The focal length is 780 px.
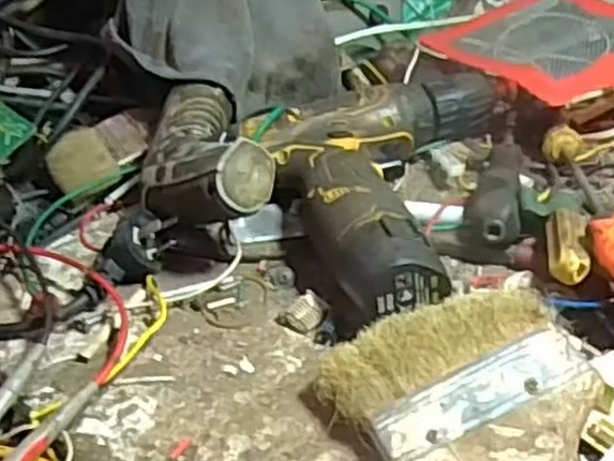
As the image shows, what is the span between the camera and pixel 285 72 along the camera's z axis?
21.34 inches

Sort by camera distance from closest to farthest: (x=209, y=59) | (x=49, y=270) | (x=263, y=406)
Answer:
(x=263, y=406) → (x=49, y=270) → (x=209, y=59)

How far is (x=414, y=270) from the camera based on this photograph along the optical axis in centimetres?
36.2

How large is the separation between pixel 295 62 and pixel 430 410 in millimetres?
300

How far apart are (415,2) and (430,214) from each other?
10.82 inches

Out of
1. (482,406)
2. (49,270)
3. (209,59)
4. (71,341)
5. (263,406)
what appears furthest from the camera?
(209,59)

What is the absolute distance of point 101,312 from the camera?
16.36 inches

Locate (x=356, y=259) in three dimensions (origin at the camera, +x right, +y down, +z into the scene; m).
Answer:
(0.024, 0.014, 0.375)

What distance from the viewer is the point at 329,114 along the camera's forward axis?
48.4 centimetres

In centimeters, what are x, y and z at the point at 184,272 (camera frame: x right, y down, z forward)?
(-7.0, 2.4, 44.6)

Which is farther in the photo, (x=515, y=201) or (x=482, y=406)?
(x=515, y=201)

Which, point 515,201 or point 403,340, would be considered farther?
point 515,201

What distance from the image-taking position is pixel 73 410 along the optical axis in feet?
1.151

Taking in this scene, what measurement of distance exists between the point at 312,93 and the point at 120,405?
265mm

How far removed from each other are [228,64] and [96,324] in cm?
20.0

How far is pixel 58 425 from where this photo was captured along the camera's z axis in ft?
1.118

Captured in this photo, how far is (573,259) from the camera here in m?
0.367

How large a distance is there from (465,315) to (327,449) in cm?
8.4

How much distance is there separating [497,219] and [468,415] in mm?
135

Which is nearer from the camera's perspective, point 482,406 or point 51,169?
point 482,406

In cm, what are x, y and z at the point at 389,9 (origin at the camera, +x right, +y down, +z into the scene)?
(6.5, -17.4, 61.7)

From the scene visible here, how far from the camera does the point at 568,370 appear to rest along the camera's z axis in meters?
0.317

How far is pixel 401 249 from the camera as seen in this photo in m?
0.365
